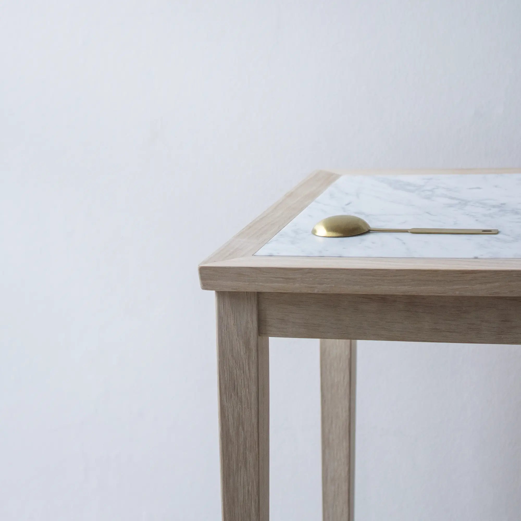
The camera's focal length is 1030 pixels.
> what depth is point <228, 345> at
Give it in mm.
~955 millimetres
> Say how far the brass handle at <442, 230> is from the brass spoon at <363, 226>. Give it in mm.
~76 millimetres
> what is distance of the brass handle to the camera
Give it in mm.
~984 millimetres
